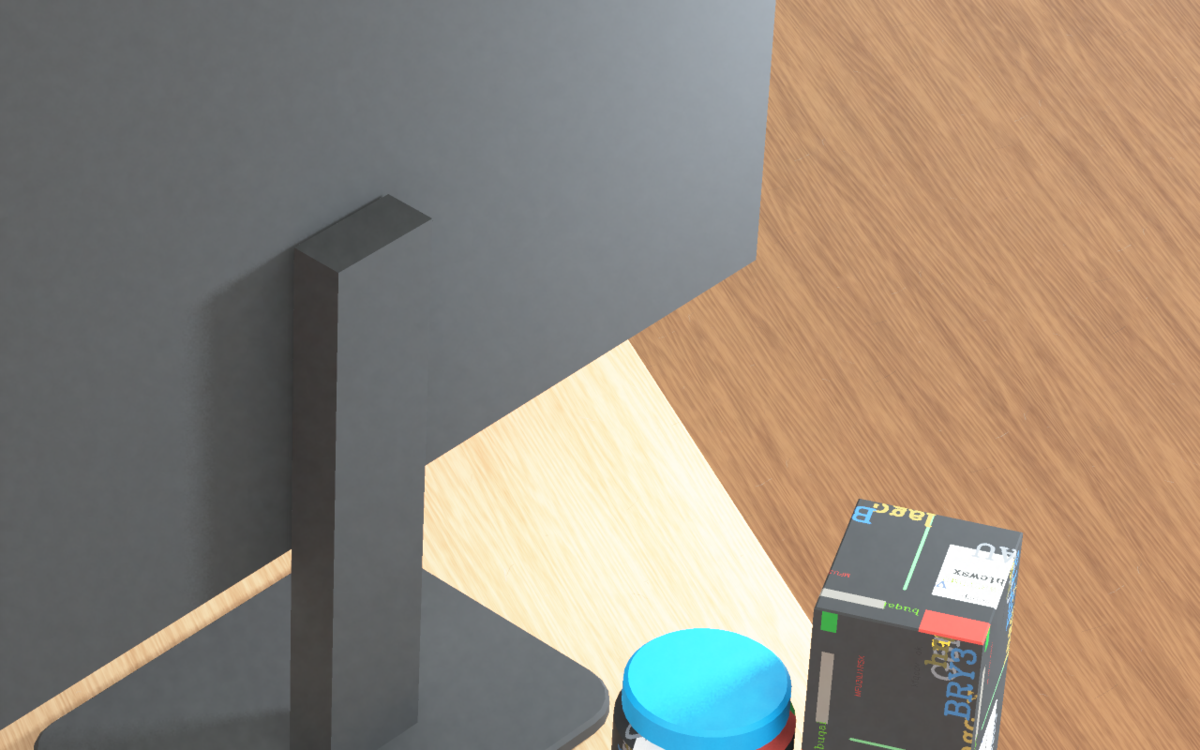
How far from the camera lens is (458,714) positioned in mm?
2190

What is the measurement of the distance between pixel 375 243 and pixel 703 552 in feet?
1.169

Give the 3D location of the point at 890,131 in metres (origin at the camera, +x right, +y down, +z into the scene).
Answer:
(0.245, -0.205, 4.178)

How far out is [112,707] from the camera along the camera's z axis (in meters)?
2.183

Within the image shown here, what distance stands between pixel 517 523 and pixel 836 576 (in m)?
0.370

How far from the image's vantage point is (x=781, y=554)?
145.95 inches

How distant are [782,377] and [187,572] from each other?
1869mm

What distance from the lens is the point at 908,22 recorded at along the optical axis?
4318 mm

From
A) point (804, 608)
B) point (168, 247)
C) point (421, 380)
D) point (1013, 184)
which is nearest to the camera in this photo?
point (168, 247)

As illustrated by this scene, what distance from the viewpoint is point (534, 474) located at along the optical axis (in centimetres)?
234.9

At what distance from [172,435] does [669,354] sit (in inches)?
75.66

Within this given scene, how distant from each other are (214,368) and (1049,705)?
1.668 metres

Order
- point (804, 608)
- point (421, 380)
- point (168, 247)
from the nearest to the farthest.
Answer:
point (168, 247) → point (421, 380) → point (804, 608)

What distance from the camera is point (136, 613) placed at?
203.2cm

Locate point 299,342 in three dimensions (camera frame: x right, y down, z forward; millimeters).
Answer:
(-123, -13, 2029)

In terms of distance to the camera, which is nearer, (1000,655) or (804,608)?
(1000,655)

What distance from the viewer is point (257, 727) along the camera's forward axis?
217.7 centimetres

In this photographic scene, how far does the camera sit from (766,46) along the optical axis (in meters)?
2.214

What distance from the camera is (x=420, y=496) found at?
82.97 inches

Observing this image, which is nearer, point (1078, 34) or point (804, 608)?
point (804, 608)

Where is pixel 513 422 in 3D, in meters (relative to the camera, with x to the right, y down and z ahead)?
(-0.042, 0.023, 2.382)

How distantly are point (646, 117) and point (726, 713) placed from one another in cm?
30.1

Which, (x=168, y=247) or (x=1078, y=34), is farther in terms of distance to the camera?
(x=1078, y=34)
